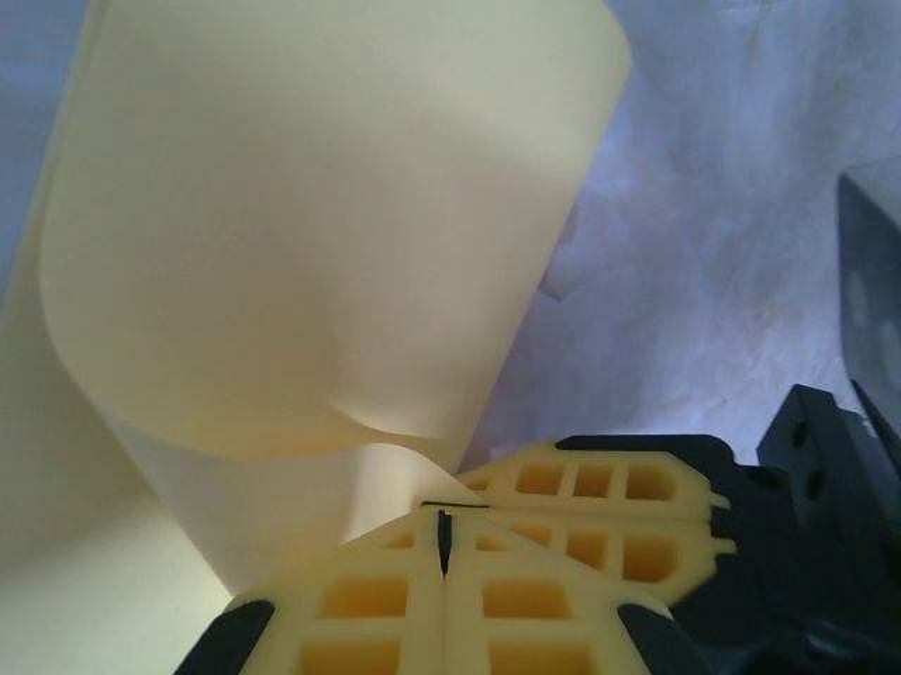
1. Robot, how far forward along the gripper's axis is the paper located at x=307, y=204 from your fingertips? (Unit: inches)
The paper located at x=307, y=204: 1.0 inches.
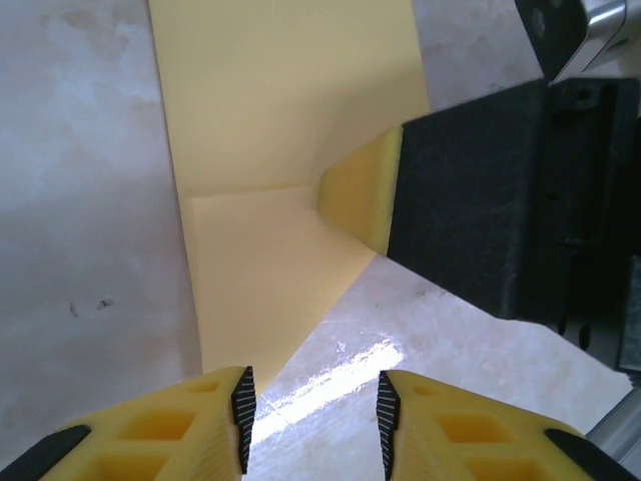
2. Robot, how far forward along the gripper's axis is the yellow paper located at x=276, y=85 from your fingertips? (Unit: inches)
The yellow paper located at x=276, y=85: 4.5 inches.
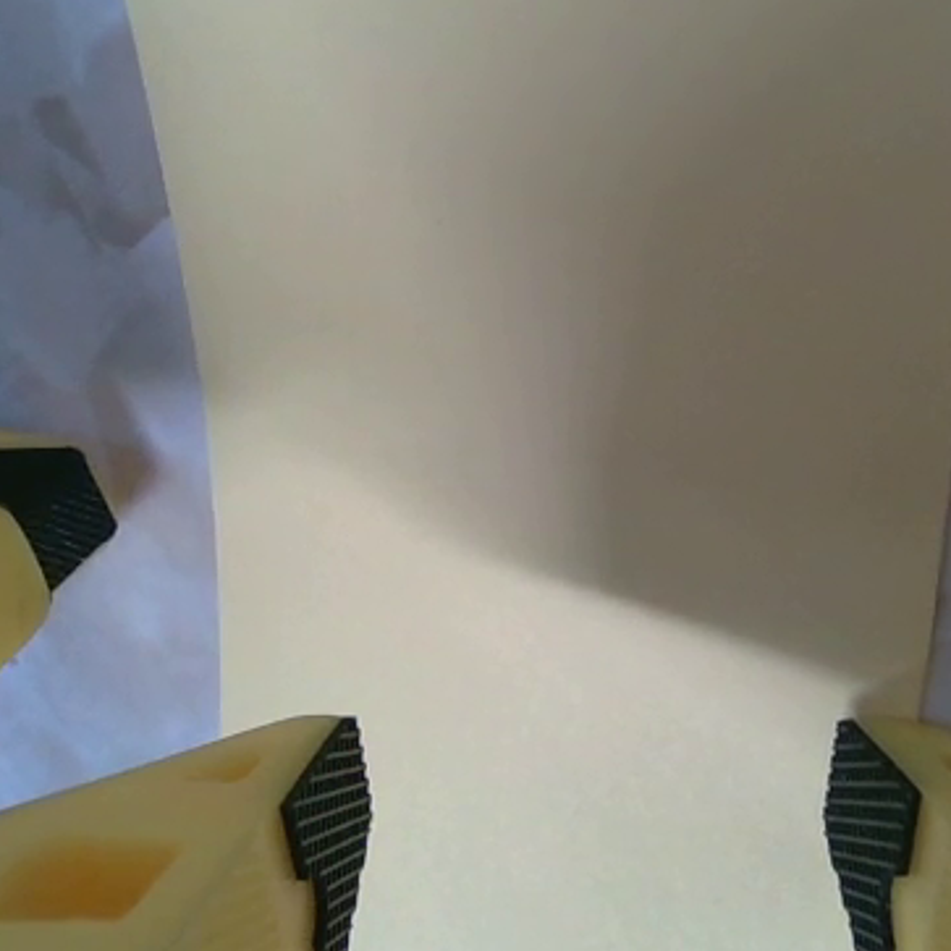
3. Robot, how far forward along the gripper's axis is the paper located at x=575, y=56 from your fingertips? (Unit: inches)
The paper located at x=575, y=56: 0.9 inches.
